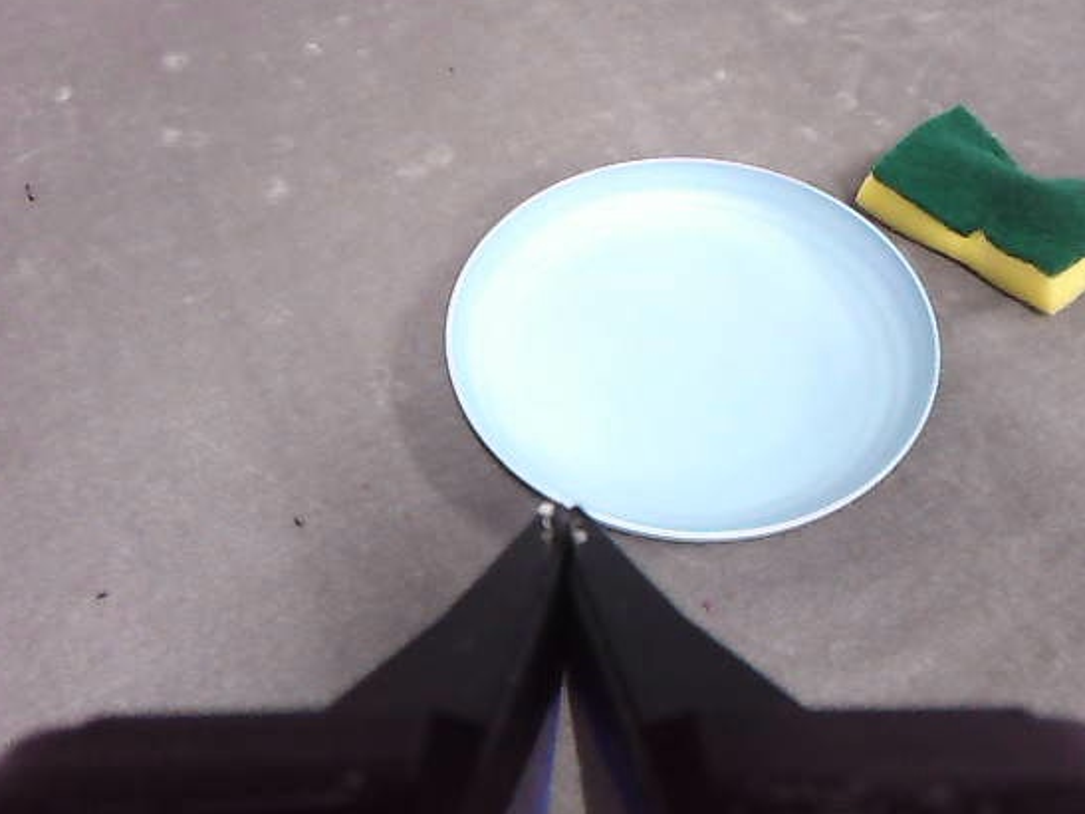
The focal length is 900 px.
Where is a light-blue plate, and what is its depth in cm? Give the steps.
Position in the image: (691, 344)
Edges: (447, 349), (937, 349)
Size in the image = 937 - 447 = 490 px
Actual size: about 20.3 cm
Depth = focal length * actual size / size in the image = 900 * 20.3 / 490 = 37.3 cm
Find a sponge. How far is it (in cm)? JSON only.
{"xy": [951, 189], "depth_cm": 41.6}
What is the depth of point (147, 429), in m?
0.381
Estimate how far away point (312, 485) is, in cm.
36.2
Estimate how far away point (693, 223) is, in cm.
43.6
